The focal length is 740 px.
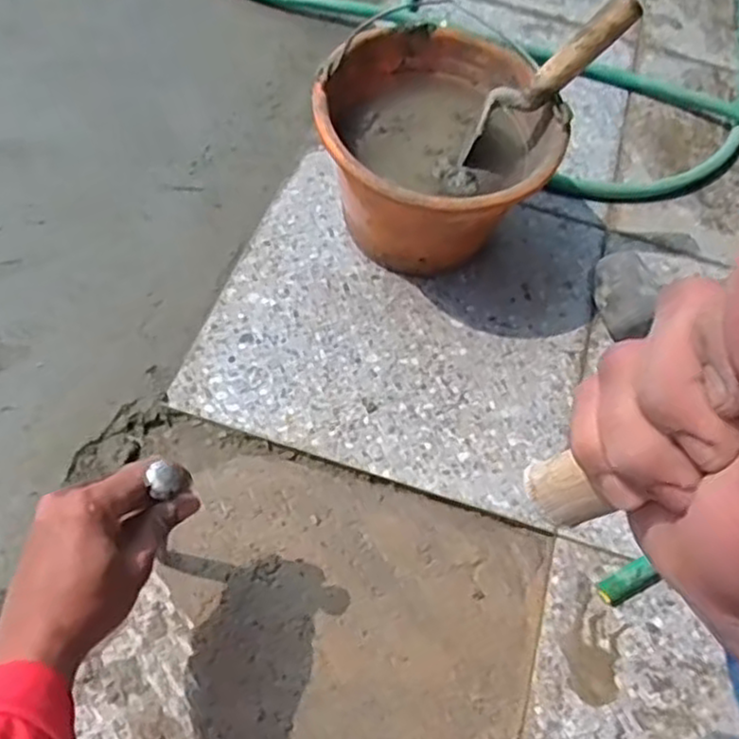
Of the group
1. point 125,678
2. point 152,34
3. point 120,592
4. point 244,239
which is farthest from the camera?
point 152,34

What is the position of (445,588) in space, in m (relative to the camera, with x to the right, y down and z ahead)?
(0.065, 0.188, 0.628)

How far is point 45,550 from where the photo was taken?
421 mm

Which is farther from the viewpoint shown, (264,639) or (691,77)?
(691,77)

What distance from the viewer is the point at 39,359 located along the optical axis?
27.47 inches

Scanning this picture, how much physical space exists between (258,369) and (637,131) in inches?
24.14

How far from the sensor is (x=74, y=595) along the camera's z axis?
41.3 cm

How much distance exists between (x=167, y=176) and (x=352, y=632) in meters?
0.546

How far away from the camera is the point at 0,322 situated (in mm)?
721

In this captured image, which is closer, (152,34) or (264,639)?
(264,639)

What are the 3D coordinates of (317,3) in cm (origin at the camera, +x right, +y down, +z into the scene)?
(-7.1, -49.6, 102.0)

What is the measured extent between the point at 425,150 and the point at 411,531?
0.380m

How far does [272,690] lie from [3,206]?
0.590m

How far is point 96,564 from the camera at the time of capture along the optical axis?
1.394ft

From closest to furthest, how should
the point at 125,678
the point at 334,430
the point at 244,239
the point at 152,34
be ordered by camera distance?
the point at 125,678, the point at 334,430, the point at 244,239, the point at 152,34

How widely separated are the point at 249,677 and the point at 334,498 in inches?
6.62

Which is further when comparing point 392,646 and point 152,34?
point 152,34

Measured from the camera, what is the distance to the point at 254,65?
0.978m

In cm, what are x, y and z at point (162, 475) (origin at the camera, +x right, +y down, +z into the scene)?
(-13.2, 6.8, 46.8)

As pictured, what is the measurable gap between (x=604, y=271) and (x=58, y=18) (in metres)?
0.787

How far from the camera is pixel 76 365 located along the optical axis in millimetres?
698

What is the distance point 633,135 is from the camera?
3.191 feet

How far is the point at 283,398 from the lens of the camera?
703mm
